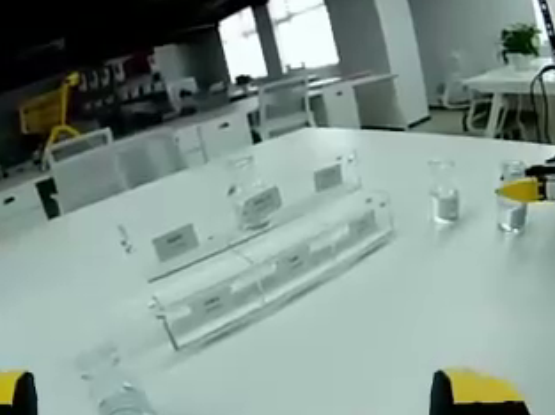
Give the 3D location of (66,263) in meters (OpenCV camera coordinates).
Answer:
(-0.415, 0.115, 0.655)

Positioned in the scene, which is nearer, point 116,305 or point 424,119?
point 116,305

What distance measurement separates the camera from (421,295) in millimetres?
388

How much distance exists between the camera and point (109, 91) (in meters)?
4.516

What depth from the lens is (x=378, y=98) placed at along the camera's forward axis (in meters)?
4.343

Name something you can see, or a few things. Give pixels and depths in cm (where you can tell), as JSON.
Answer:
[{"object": "clear reagent rack", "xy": [265, 268]}, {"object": "bottle", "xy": [243, 194], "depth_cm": 46.1}]

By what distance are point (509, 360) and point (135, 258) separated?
39.7 centimetres

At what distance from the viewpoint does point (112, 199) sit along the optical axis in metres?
1.062

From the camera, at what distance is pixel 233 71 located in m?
5.417

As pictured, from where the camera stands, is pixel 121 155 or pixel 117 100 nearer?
pixel 121 155

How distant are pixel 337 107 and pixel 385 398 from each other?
3203 millimetres

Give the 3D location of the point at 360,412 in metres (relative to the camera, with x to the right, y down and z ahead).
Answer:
(0.071, 0.163, 0.264)

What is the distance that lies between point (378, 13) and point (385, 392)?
447.8 centimetres

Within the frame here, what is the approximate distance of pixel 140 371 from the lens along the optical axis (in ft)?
1.145

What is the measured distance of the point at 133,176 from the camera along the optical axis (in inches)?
46.95

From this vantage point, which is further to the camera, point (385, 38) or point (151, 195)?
point (385, 38)

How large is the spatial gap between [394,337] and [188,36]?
18.621ft

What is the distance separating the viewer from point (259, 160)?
1.113 meters
